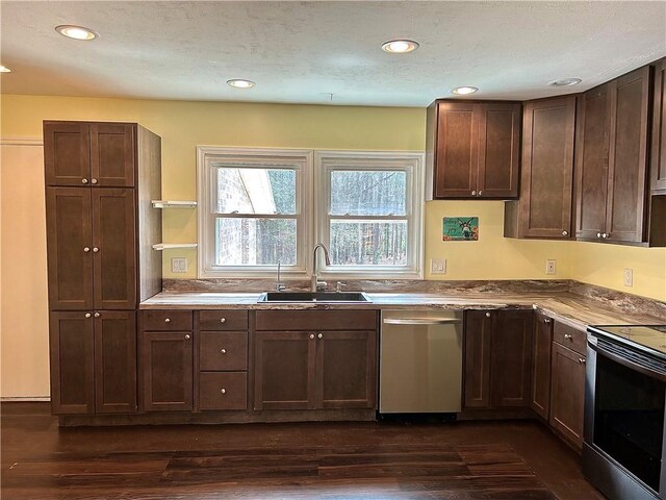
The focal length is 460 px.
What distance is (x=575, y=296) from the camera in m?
3.73

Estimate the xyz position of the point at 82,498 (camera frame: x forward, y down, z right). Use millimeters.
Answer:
(2432, 1319, -1330)

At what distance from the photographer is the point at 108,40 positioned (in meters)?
2.38

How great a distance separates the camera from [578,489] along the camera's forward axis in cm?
259

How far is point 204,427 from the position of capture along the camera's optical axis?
10.8ft

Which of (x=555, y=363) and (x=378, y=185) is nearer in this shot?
(x=555, y=363)

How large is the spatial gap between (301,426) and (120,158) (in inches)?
89.6

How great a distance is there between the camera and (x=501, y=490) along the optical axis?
2551 mm

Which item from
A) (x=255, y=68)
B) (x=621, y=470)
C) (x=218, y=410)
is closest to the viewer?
(x=621, y=470)

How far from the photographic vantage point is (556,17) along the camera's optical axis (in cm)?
204

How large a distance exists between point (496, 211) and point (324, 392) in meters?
2.05

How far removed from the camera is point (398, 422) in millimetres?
3393

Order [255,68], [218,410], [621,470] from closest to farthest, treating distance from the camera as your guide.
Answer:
1. [621,470]
2. [255,68]
3. [218,410]

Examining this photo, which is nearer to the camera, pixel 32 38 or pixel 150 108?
pixel 32 38

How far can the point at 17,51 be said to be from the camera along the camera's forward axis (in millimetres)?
2553

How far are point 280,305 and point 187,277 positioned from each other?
974 millimetres

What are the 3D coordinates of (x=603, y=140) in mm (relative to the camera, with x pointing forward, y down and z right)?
(3049, -731, 1799)

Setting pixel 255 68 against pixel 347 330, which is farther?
pixel 347 330

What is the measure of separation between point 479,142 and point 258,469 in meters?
2.77

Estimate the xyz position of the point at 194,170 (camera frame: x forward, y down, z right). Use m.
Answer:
(3.71, -0.65, -1.13)

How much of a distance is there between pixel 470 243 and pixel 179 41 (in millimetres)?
2686

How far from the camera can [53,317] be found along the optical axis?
10.4 feet

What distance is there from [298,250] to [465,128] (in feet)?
5.40
